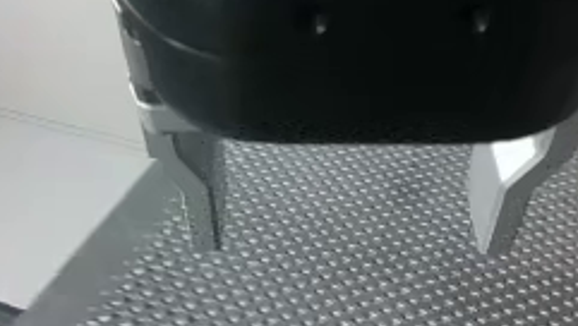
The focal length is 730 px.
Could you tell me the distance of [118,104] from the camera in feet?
6.688

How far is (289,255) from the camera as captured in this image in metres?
0.679

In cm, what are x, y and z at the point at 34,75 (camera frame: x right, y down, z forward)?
(-72.4, -24.8, 210.5)

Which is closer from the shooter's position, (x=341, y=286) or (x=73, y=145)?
(x=341, y=286)

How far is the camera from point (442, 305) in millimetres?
638

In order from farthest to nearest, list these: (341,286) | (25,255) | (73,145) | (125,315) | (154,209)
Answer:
1. (73,145)
2. (25,255)
3. (154,209)
4. (341,286)
5. (125,315)

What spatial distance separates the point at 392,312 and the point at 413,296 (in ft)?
0.100

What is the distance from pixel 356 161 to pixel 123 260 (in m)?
0.285

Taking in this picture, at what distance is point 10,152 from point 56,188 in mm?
226

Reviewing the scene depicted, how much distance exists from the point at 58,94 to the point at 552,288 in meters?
1.730

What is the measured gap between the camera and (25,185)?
1991mm

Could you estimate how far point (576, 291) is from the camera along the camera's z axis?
0.663 meters

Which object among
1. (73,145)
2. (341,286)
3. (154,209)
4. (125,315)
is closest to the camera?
(125,315)

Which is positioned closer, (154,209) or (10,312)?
(10,312)

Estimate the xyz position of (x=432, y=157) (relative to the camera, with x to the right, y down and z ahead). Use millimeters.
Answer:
(164, -7, 828)

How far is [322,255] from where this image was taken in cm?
68.2

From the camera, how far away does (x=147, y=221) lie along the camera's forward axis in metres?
0.707

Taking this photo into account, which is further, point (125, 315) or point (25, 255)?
point (25, 255)

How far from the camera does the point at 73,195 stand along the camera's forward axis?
1.968 m

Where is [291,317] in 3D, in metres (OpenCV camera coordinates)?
(0.002, 0.132, 0.616)

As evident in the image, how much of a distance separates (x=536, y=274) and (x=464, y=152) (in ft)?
0.664

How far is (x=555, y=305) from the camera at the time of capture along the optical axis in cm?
64.6

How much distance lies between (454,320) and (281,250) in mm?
171
